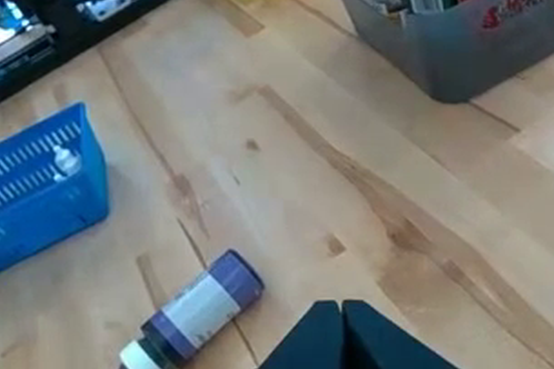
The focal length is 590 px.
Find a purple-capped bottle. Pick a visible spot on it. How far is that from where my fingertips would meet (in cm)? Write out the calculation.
Where the fingertips would meet: pixel (355, 335), depth ≈ 10.9 cm
Purple-capped bottle: pixel (222, 291), depth ≈ 36.0 cm
Ahead = object depth − fingertip depth = 36.0 − 10.9 = 25.1 cm
Right of the fingertips ≈ -5.7 cm
Down from the fingertips ≈ 1.6 cm
Distance = √(ahead² + right² + down²) = √(25.1² + (-5.7)² + 1.6²) = 25.8 cm
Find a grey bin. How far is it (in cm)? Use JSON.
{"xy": [456, 55], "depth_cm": 40.3}
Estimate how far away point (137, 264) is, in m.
0.449
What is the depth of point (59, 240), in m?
0.499
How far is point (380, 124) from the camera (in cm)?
45.4
